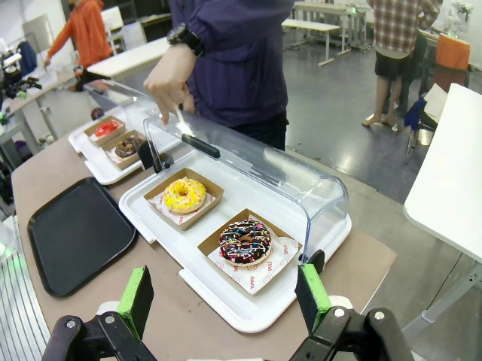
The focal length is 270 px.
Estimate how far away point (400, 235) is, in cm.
143.8
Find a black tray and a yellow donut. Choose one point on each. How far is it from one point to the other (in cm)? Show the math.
Black tray: pixel (79, 232), depth ≈ 57.6 cm
Yellow donut: pixel (184, 195), depth ≈ 61.1 cm
Gap in the image plane ≈ 28.2 cm
Depth gap = 61.1 - 57.6 = 3.5 cm
Straight-line distance = √(gap in the image plane² + depth gap²) = √(28.2² + 3.5²) = 28.4 cm
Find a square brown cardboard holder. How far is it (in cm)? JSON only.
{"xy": [213, 188], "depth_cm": 60.4}
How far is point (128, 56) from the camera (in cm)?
190.8
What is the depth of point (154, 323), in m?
0.411
